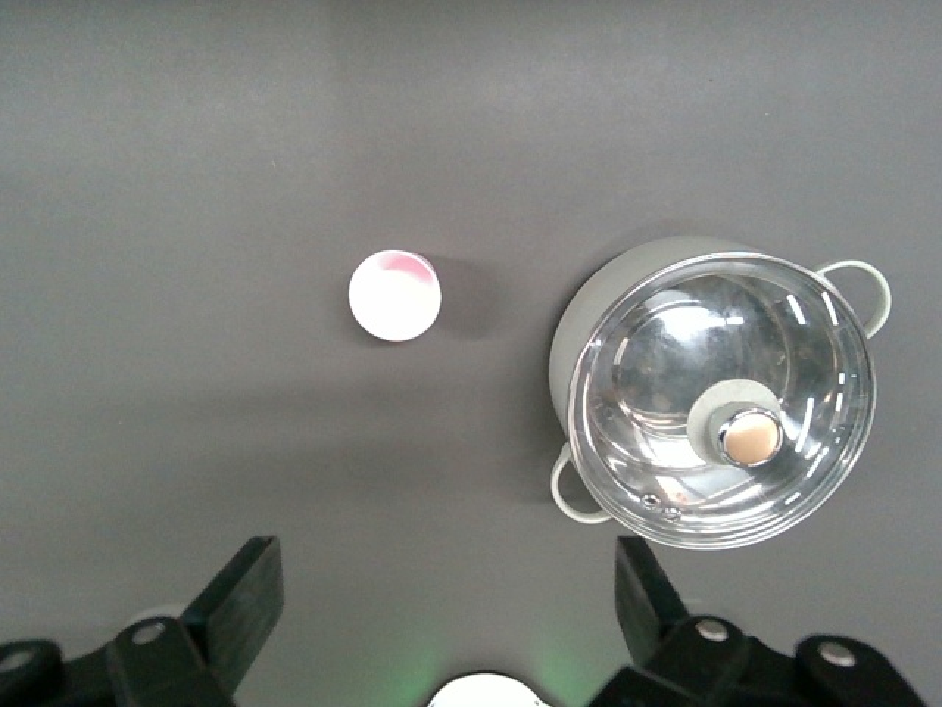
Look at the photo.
1. Planning a pinch grasp on the pink cup: how wide is it?
Around 78 mm, I'd say.
2. What's the depth of the pink cup in this frame?
Approximately 481 mm.
3. If you stretched a string from the pink cup @ (393, 295) straight to the lid @ (721, 399), how long would it be?
It's about 269 mm.
